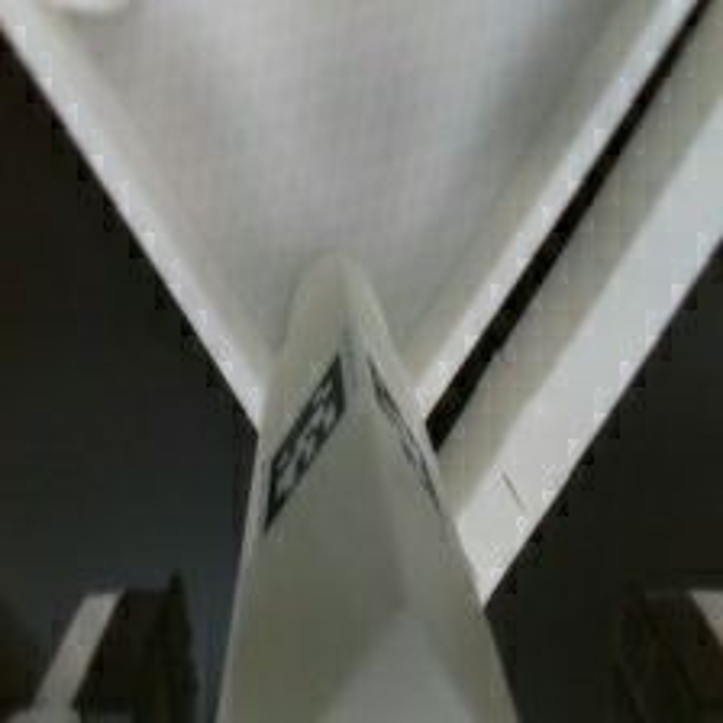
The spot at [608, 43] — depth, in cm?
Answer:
16.5 centimeters, roughly.
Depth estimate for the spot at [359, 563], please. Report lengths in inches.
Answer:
Estimated at 2.4 inches.
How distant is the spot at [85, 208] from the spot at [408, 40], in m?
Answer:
I get 0.109 meters.
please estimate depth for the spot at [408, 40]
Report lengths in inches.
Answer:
The spot at [408, 40] sits about 6.6 inches away.
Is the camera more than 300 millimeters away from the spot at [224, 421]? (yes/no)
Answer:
No
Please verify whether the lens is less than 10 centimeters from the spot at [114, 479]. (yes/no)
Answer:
No
